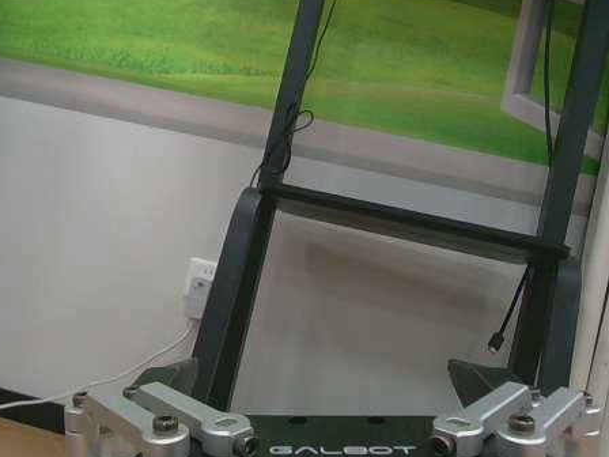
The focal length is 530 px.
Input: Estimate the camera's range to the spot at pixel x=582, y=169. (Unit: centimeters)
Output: 107.8 cm
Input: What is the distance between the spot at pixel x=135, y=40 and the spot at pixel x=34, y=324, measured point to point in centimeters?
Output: 66.2 cm
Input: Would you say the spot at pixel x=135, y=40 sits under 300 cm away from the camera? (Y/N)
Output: Y
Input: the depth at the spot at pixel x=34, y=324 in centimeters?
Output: 114.7 cm
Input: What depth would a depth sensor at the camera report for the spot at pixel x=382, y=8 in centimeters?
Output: 113.8 cm
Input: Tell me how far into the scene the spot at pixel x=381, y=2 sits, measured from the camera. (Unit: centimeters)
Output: 113.9 cm
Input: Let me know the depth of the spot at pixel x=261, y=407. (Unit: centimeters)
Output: 109.0 cm
